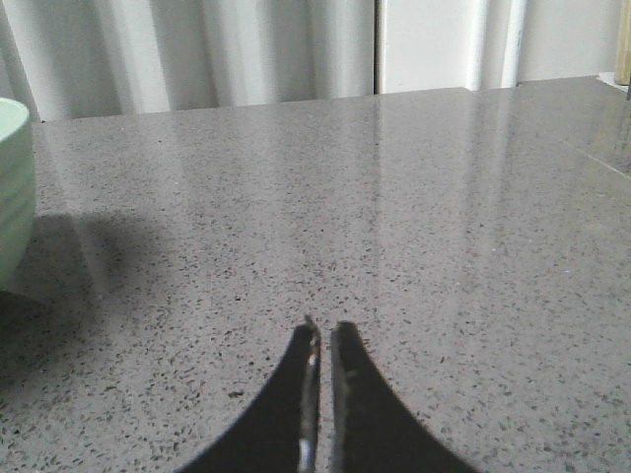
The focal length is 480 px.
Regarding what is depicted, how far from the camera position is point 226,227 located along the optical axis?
1.087 ft

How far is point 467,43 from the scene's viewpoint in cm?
62.3

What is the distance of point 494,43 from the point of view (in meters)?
0.62

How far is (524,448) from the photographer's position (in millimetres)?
170

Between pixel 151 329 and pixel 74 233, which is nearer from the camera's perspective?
pixel 151 329

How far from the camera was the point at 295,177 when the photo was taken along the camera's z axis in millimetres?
403

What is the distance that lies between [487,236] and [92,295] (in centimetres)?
23.4

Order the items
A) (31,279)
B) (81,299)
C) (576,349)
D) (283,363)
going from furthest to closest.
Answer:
(31,279) → (81,299) → (576,349) → (283,363)

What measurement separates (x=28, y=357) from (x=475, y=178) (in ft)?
1.04

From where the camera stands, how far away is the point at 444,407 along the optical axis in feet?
0.61

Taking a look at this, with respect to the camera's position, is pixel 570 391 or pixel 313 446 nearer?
pixel 313 446

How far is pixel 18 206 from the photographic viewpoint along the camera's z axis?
22.1cm

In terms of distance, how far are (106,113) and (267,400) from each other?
25.31 inches

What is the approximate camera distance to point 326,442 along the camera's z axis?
0.323 feet

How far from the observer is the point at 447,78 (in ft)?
2.11

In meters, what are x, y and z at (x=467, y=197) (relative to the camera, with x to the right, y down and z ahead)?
(0.108, -0.021, 0.353)

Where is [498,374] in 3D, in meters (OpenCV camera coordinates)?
(0.074, 0.061, 0.201)

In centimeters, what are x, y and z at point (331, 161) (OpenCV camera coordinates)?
(1.1, -5.9, 43.4)

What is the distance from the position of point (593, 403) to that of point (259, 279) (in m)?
0.17

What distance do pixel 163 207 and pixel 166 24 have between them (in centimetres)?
31.8

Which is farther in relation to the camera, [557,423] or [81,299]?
[81,299]

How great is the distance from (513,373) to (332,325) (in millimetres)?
81

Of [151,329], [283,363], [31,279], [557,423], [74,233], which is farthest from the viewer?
[74,233]
